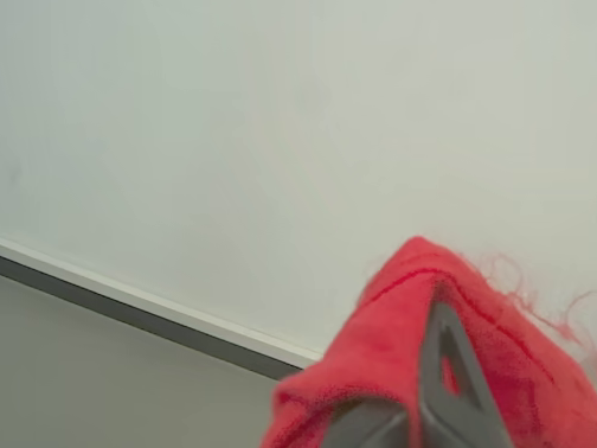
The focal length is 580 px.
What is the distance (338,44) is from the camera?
0.621 metres

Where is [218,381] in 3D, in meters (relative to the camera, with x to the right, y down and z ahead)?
(-0.115, 0.225, 0.849)

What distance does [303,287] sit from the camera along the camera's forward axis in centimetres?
75.8

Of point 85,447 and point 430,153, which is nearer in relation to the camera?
point 430,153

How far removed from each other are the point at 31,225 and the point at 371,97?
0.583m

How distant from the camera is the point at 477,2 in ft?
1.768

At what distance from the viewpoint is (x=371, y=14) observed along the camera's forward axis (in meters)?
0.594

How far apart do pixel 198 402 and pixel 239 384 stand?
0.063m

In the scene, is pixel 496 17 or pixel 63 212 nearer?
pixel 496 17

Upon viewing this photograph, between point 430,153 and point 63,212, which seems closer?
point 430,153

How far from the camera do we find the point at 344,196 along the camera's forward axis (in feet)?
2.234

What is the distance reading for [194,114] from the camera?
0.739 m

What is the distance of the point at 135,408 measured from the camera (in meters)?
0.798

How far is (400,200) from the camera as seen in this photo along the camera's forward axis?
648 millimetres

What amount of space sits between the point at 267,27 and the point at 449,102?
20.9 centimetres

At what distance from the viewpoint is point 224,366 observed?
87.6 centimetres

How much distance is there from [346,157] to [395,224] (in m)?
0.092

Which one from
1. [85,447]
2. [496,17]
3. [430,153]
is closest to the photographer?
[496,17]

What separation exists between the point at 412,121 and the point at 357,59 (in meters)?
0.083

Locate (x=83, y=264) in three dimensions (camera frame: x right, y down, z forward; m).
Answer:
(-0.310, 0.064, 0.935)

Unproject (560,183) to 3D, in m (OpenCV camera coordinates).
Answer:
(0.261, -0.046, 0.551)

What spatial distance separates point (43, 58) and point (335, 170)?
0.400 m

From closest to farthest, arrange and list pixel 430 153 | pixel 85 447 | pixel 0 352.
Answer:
pixel 430 153 < pixel 85 447 < pixel 0 352
